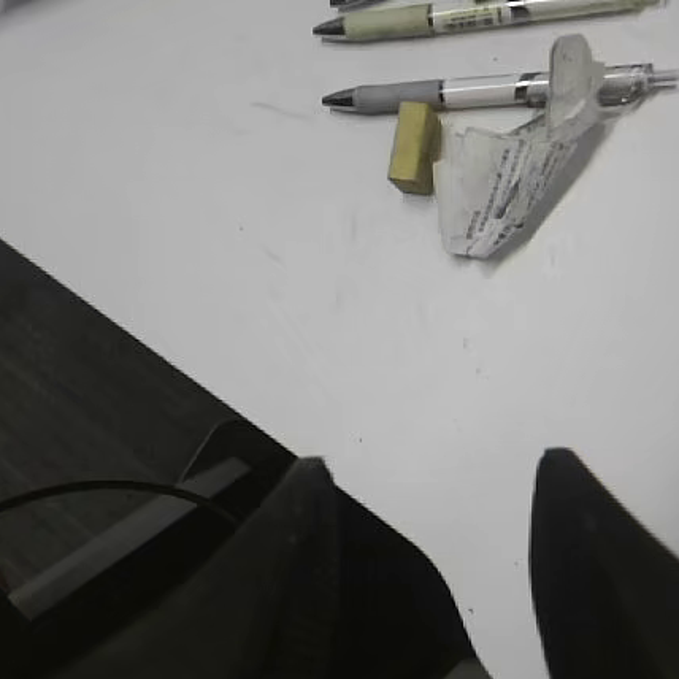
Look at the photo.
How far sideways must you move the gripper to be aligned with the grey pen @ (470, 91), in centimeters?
Right: 1.9 centimeters

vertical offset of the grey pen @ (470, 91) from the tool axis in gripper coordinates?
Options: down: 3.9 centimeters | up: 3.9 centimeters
up: 3.9 centimeters

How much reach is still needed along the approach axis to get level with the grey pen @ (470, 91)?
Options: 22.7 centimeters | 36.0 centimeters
22.7 centimeters

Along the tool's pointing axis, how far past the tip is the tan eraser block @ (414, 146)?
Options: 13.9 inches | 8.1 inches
8.1 inches

